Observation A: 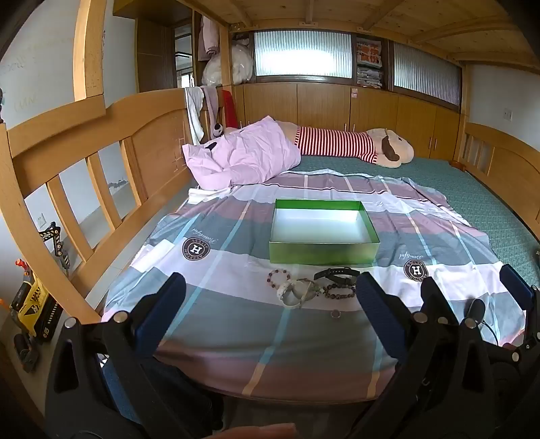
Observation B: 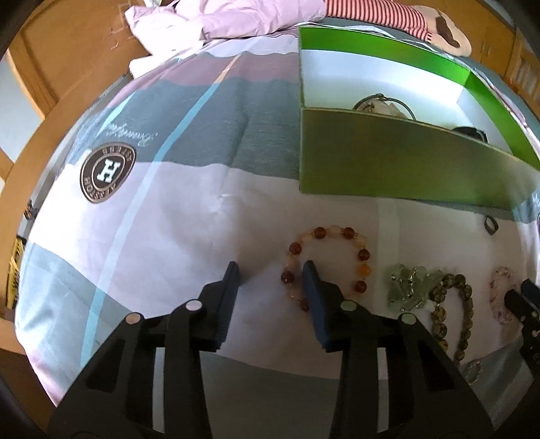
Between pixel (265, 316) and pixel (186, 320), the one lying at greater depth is pixel (265, 316).
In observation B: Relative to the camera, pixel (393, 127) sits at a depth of 8.3 cm.
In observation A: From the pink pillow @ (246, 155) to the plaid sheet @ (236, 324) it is 71.1 cm.
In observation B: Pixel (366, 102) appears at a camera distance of 13.8 cm.
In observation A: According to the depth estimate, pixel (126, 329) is 6.3 cm from the camera.
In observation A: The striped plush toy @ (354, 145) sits 117.7 cm from the camera.
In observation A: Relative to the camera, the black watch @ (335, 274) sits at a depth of 47.6 cm.
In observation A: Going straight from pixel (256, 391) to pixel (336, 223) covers 53.4 cm.
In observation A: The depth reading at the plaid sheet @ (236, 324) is 37.4 cm.
